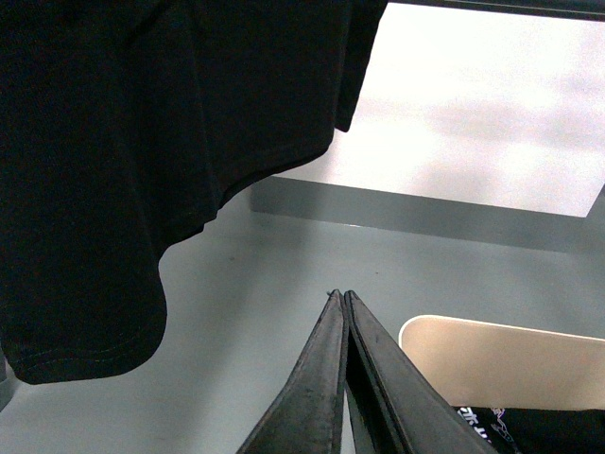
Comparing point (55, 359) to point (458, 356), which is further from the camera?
point (458, 356)

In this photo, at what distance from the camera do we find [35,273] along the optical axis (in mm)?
146

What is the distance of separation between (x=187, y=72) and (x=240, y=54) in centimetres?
7.2

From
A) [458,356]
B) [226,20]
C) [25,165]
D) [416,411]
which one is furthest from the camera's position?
[458,356]

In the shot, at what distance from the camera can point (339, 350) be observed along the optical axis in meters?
0.08

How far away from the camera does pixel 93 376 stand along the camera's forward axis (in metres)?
0.17

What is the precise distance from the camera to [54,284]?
150 millimetres

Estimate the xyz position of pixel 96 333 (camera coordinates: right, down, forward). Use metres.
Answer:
(-0.088, 0.043, 0.161)

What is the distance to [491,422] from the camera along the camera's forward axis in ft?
1.82

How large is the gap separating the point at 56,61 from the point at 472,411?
648 millimetres

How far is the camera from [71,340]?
159mm

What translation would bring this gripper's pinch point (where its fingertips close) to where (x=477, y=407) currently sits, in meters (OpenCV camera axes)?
(0.260, 0.250, 0.473)

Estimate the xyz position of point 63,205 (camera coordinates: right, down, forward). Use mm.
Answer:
(-90, -10, 141)

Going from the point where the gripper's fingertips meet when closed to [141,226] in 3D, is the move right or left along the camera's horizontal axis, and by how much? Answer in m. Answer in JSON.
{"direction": "left", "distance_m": 0.085}

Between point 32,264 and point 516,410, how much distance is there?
0.64m

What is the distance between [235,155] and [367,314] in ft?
0.83

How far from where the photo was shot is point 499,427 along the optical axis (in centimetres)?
54.8

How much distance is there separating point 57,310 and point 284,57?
0.788 ft

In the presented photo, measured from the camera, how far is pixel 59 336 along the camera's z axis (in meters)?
0.16

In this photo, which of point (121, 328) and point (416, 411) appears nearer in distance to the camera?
point (416, 411)

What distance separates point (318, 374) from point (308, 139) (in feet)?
1.04

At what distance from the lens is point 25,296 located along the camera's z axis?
0.490 ft

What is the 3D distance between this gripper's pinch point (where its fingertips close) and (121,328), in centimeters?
11.4

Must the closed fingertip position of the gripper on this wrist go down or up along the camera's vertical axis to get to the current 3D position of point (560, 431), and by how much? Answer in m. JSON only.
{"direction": "down", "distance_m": 0.263}

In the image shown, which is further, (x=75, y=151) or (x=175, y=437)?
(x=175, y=437)

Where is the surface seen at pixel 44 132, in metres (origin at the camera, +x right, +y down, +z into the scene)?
(-0.089, -0.035, 0.130)

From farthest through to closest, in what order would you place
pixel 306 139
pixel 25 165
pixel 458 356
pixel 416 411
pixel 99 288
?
pixel 458 356
pixel 306 139
pixel 99 288
pixel 25 165
pixel 416 411
